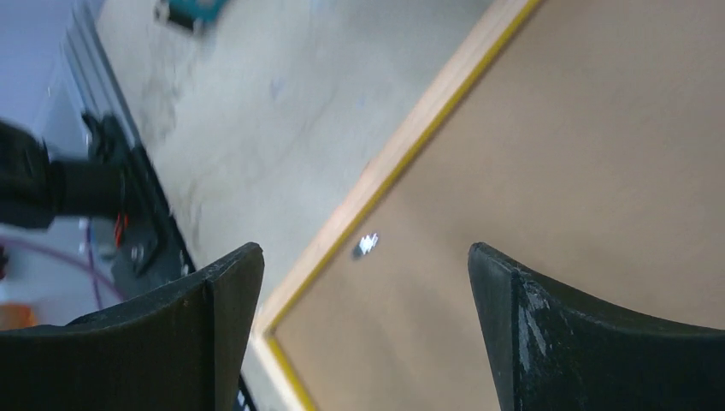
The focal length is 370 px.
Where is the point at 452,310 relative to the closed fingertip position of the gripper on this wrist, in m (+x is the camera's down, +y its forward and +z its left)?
(0.038, 0.051, -0.047)

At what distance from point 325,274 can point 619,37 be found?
203mm

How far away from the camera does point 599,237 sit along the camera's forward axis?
0.164 metres

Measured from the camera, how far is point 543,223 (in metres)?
0.177

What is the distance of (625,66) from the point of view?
15.9cm

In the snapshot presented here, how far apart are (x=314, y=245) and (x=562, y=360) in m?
0.185

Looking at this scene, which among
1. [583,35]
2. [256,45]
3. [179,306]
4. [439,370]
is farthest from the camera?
[256,45]

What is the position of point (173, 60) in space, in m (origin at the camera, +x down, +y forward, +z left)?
(-0.156, 0.379, 0.202)

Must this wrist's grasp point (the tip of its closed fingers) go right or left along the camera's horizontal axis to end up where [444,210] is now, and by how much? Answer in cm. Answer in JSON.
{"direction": "right", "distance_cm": 4.3}

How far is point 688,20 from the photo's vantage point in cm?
14.8

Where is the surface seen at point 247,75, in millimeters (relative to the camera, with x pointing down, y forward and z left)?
(-115, 313, 103)

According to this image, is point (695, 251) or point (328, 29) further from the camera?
point (328, 29)

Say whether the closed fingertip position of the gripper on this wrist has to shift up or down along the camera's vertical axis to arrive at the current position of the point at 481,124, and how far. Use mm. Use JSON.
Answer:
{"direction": "up", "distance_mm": 61}

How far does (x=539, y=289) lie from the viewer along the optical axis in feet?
0.307

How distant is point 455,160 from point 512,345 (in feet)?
0.381

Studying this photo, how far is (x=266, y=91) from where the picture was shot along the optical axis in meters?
0.299

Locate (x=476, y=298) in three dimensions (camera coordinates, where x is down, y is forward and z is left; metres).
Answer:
(0.033, 0.140, -0.040)

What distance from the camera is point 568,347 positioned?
7.5cm

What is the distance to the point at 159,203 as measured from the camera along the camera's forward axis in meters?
0.385

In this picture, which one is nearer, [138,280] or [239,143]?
[239,143]

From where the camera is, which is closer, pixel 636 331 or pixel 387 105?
pixel 636 331

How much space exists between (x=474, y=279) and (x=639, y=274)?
2.99 inches

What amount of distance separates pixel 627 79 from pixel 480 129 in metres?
0.066

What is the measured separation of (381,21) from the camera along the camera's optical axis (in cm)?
23.8

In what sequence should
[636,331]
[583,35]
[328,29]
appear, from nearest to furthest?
1. [636,331]
2. [583,35]
3. [328,29]

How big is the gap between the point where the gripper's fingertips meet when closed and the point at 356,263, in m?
0.088

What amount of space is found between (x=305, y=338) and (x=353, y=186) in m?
0.111
